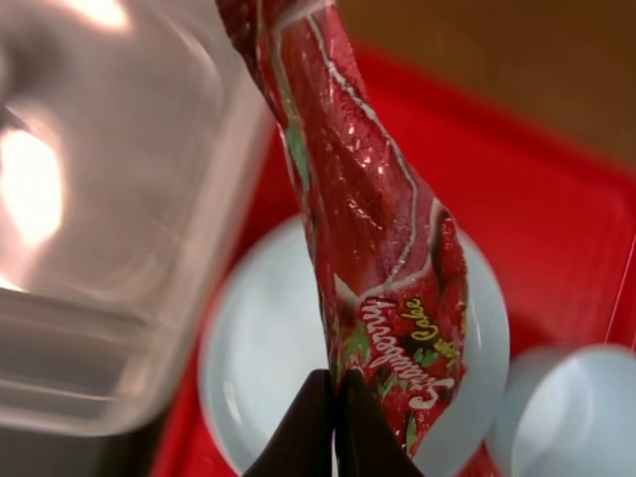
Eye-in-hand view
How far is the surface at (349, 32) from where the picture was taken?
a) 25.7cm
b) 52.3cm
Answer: a
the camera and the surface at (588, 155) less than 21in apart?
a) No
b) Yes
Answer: b
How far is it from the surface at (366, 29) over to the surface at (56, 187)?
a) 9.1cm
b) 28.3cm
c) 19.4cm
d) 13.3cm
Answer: c
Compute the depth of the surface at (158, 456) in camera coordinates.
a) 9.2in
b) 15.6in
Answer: a
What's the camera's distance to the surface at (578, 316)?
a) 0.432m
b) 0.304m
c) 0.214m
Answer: b
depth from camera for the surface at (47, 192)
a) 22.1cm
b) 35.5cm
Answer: a
